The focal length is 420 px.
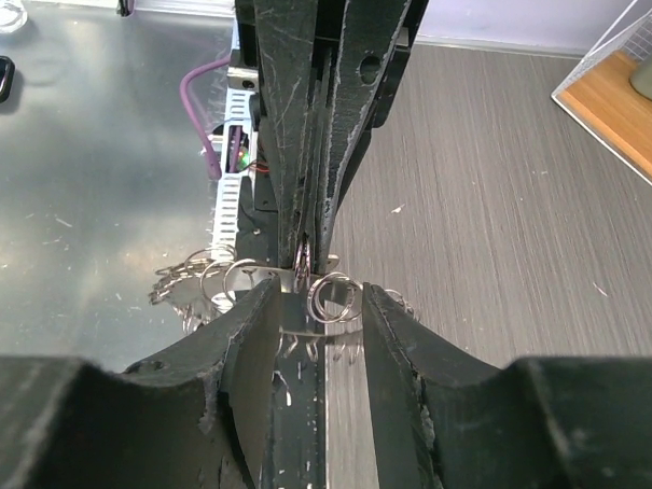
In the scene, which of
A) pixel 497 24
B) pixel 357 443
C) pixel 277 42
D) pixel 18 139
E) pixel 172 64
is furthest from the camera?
pixel 497 24

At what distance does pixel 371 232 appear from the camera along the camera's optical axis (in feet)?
1.820

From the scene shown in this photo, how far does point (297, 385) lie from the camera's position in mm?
471

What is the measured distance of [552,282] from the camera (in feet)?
1.824

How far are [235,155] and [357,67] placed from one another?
461 millimetres

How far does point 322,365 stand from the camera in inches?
18.99

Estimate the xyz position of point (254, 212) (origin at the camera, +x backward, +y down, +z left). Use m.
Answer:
(-0.542, -0.041, 0.091)

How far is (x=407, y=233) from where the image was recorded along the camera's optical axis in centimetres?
56.1

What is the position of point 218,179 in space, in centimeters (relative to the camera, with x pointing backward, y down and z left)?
(-55.9, -8.6, 14.3)

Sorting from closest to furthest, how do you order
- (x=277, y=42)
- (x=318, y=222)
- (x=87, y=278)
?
(x=277, y=42)
(x=318, y=222)
(x=87, y=278)

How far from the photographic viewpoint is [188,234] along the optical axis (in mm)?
524

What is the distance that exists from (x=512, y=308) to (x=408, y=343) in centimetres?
50.1

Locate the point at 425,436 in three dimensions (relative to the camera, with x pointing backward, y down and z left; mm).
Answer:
(-60, 28, -14)

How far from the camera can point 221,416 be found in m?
0.070

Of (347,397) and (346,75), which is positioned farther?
(347,397)

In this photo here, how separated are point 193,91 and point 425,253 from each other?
0.402m

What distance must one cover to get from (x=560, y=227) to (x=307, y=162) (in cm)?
55.3

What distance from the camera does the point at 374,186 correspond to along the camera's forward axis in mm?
583

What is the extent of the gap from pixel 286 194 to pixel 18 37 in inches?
27.16

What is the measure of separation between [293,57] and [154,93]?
0.543 metres

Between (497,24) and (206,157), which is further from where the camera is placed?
(497,24)

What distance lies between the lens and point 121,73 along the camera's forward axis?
60.8cm

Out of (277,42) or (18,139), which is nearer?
(277,42)
